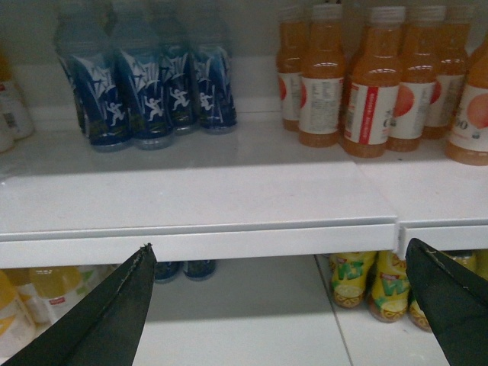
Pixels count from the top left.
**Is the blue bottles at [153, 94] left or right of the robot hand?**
left

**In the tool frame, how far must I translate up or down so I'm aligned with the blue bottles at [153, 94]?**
down 3.5 cm

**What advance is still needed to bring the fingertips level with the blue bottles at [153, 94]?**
approximately 39.3 cm

